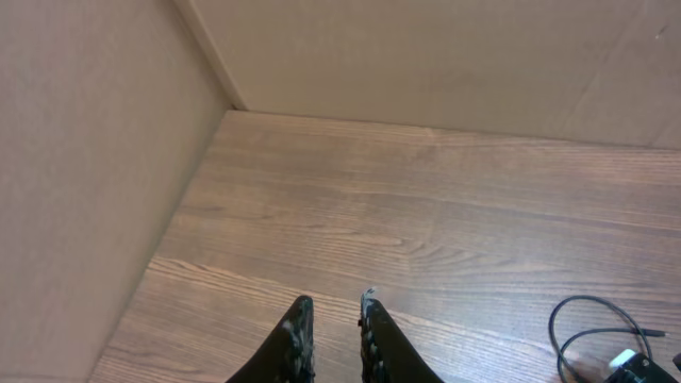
Question: What is the depth value of the surface at (633, 122) in centimeters?
Answer: 58.2

Question: From the camera, how far is the surface at (463, 307) in centimeters?
Answer: 54.1

Question: What's the depth of the surface at (114, 75) in this frame in centimeters?
Answer: 57.6

Question: Is it the surface at (630, 123) or the surface at (180, 145) that's farther from the camera?
Answer: surface at (180, 145)

Question: From this vantage point, how far off is the surface at (353, 314) in centimeters?
Answer: 56.6

